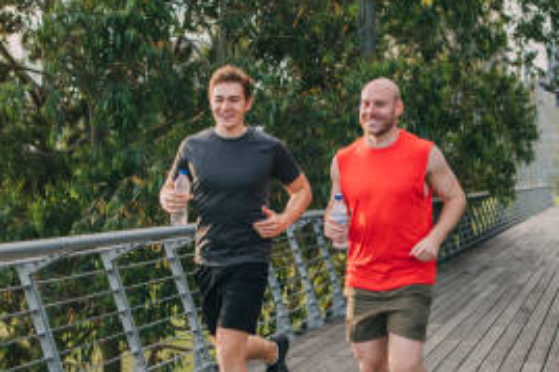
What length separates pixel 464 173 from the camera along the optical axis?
1796 centimetres

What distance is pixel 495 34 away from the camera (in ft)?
55.5

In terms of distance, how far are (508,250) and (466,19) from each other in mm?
5790

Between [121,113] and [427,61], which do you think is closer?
[121,113]

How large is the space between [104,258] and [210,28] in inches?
328

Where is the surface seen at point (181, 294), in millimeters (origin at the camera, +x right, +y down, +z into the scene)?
(-692, 760, 6141)

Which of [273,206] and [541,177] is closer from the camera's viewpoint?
[273,206]

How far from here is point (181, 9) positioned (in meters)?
12.9

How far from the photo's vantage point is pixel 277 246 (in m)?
12.2

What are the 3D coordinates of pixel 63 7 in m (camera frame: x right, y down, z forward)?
(-2.86, -2.36, 11.30)

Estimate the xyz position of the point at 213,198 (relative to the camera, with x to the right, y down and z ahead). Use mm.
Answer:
(-302, 56, 3937)

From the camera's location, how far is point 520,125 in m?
18.8

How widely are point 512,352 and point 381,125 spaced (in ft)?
14.7

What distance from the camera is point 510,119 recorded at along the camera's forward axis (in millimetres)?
18340

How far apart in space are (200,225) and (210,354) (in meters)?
2.75

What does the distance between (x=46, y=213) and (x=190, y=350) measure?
739cm

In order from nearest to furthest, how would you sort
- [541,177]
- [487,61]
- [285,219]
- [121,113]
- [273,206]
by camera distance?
[285,219] < [121,113] < [273,206] < [487,61] < [541,177]

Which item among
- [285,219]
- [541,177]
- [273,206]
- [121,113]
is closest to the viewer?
[285,219]

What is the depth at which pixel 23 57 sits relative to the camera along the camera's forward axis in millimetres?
15131

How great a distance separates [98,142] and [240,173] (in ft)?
31.7

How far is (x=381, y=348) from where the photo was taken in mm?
4059

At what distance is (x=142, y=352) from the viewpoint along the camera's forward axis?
5573 mm
